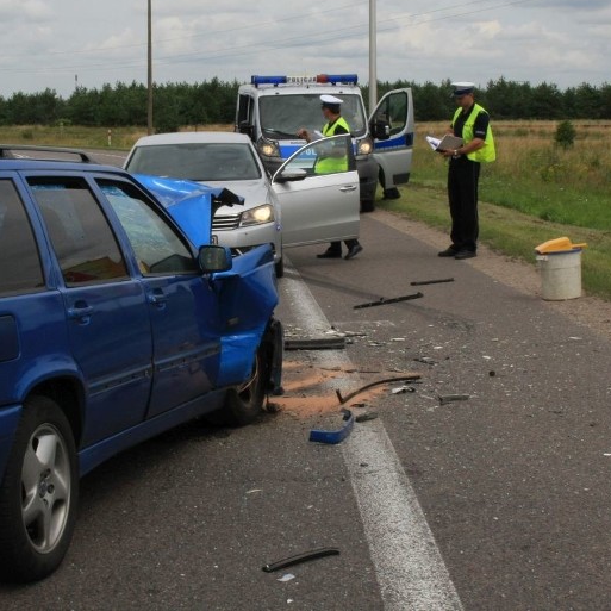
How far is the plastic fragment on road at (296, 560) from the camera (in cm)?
473.4
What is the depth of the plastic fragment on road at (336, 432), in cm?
655.5
